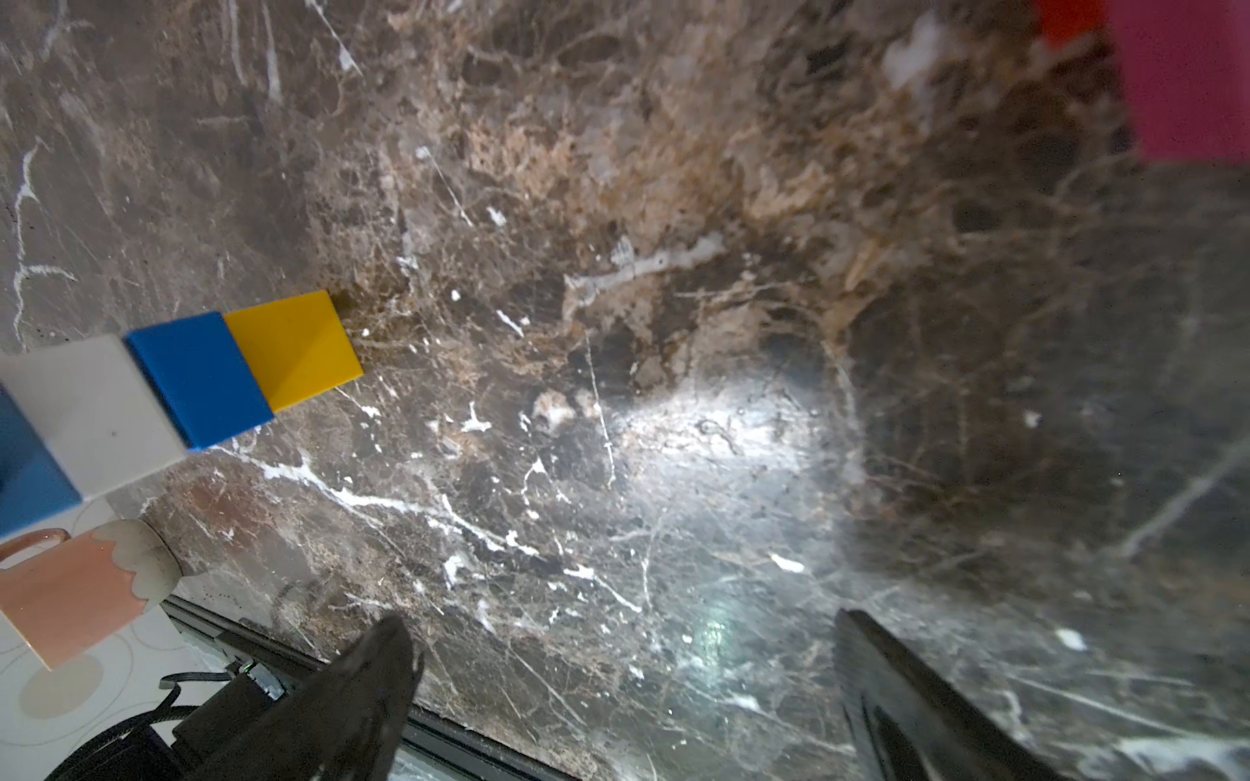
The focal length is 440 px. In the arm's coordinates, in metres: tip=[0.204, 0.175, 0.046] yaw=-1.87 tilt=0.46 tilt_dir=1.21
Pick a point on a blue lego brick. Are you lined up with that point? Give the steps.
Blue lego brick: at (189, 356)
Spot straight below the gripper: (686, 521)
Error right in the image ≈ -0.122 m
Error up in the image ≈ 0.044 m
Image right, in the arm's axes = (cos(yaw), sin(yaw)) = (cos(-1.87), sin(-1.87)) = (-0.295, -0.956)
Image up, in the arm's axes = (-sin(yaw), cos(yaw)) = (0.956, -0.295)
Move = error right × image right + error up × image up = -0.122 × (-0.295, -0.956) + 0.044 × (0.956, -0.295) = (0.078, 0.104) m
Target = tip + move = (0.204, 0.175) + (0.078, 0.104) = (0.282, 0.279) m
Length of the move = √(0.078² + 0.104²) = 0.130 m
Lined up (within 0.02 m)? 0.130 ≥ 0.02, so no
